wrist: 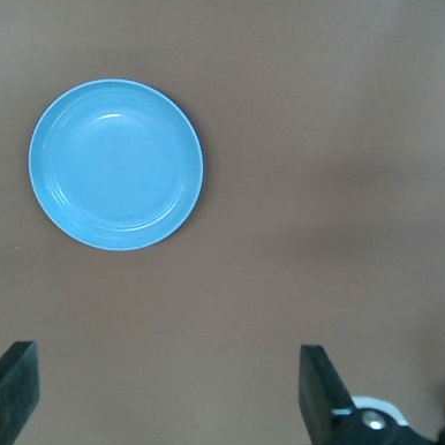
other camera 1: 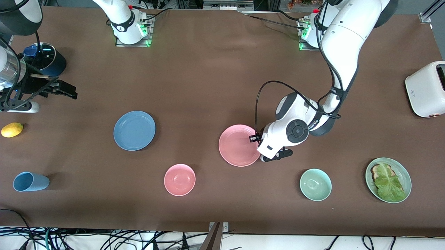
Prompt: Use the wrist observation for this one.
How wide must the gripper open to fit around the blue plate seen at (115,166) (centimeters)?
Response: 20.2

